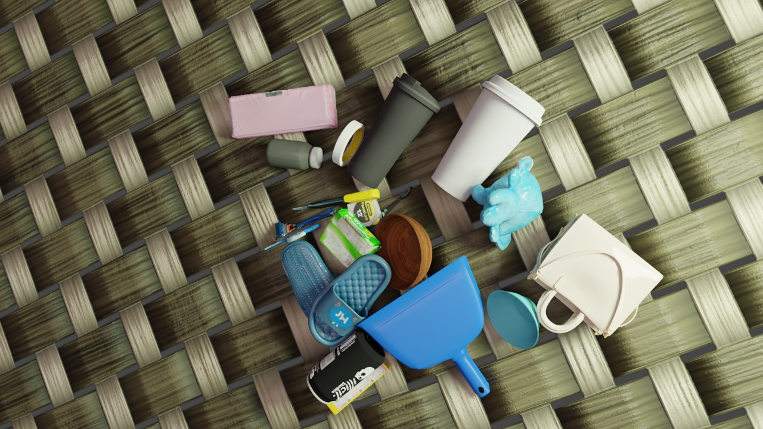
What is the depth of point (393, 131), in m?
1.024
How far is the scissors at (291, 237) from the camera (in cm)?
111.6
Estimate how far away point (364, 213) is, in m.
1.108
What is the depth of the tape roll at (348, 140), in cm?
109.2
